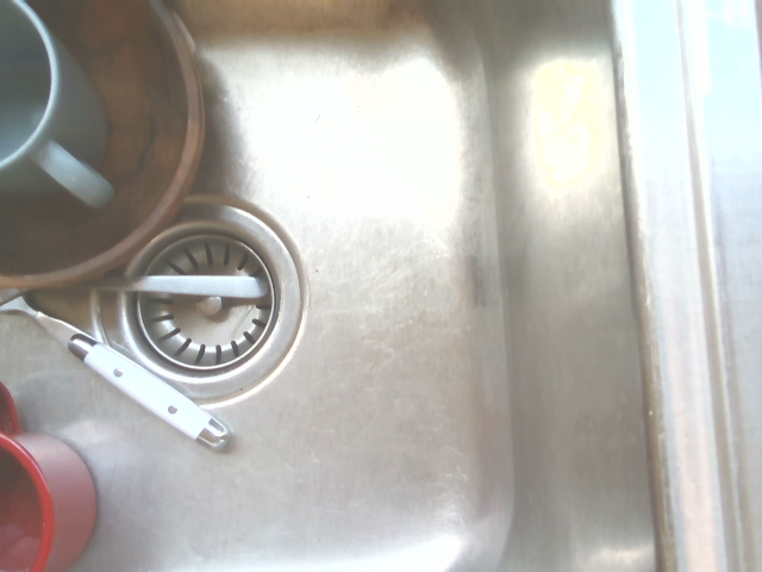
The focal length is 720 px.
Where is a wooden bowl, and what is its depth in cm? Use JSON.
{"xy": [127, 44], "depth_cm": 39.0}
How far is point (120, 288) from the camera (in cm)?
39.7
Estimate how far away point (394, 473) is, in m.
0.390
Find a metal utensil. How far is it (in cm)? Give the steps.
Position in the image: (162, 399)
Endpoints: (12, 301), (227, 442)
Size in the image = √((227 − 12)² + (442 − 301)²) = 257 px
Physical size ≈ 14.1 cm
Depth = focal length × physical size / size in the image = 720 × 14.1 / 257 = 39.5 cm
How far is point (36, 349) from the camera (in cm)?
39.6
